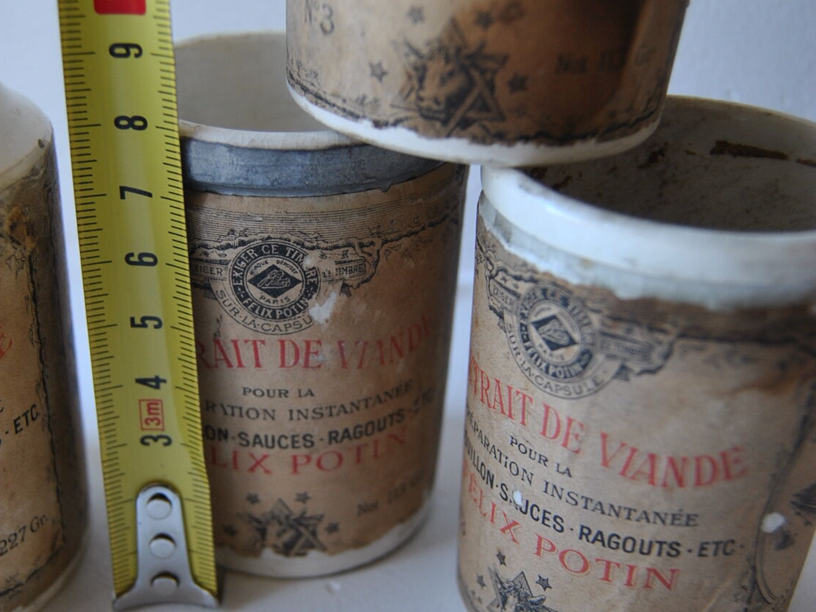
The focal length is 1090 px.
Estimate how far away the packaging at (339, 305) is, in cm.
19.3
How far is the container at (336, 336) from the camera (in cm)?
19.3
